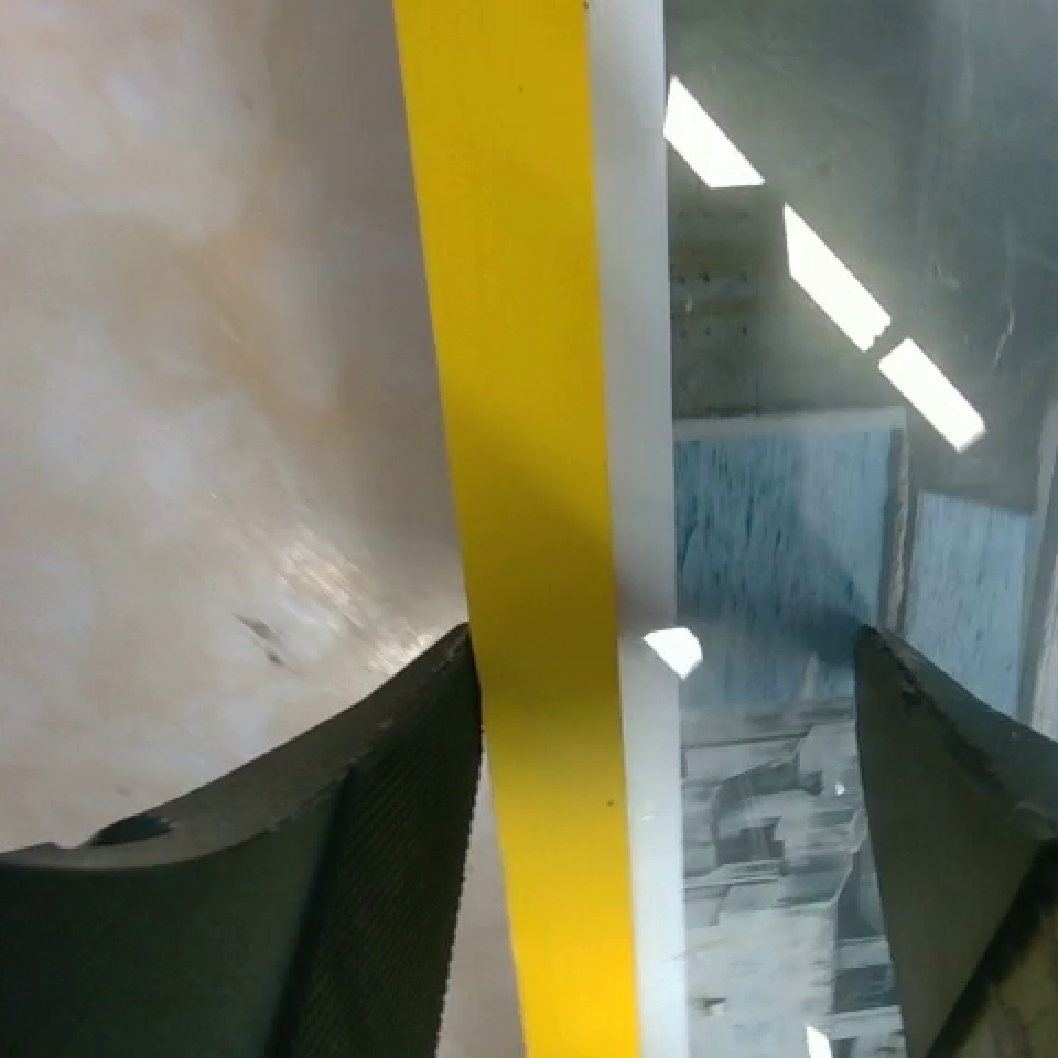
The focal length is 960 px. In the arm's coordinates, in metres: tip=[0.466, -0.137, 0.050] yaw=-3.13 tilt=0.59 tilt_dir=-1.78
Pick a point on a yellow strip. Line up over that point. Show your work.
Yellow strip: pixel (492, 54)
Going straight down, the gripper lands at: (669, 637)
Offset right in the picture ≈ -0.023 m
Offset up in the picture ≈ 0.082 m
Picture right, in the arm's axes = (cos(yaw), sin(yaw)) = (cos(-3.13), sin(-3.13)) = (-1.000, -0.012)
Picture up, in the arm's axes = (-sin(yaw), cos(yaw)) = (0.012, -1.000)
Move = offset right × picture right + offset up × picture up = -0.023 × (-1.000, -0.012) + 0.082 × (0.012, -1.000) = (0.024, -0.082) m
Target = tip + move = (0.466, -0.137) + (0.024, -0.082) = (0.490, -0.219) m
Distance to move = √(0.024² + (-0.082)²) = 0.085 m
Lined up to begin with (within 0.02 m)? 0.085 ≥ 0.02, so no
